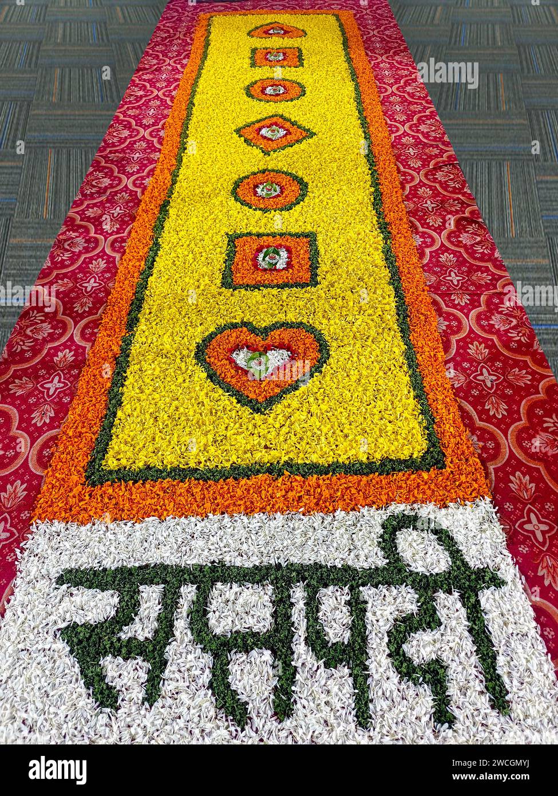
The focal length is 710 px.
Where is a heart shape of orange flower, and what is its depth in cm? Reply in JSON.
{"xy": [262, 361], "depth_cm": 245.5}
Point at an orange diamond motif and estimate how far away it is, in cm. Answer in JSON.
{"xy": [274, 134], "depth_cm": 332.0}
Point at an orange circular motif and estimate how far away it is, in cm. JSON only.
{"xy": [270, 190], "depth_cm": 303.4}
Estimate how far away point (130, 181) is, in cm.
312.1
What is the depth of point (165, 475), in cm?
220.5
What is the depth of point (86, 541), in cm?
208.9
